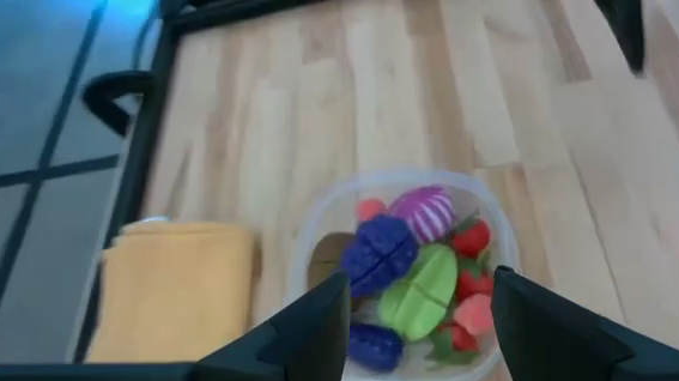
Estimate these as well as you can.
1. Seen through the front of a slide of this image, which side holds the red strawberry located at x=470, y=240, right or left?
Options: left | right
right
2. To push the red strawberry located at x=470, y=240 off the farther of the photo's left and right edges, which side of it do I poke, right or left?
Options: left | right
right
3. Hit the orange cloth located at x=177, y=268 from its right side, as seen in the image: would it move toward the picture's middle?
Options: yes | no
no
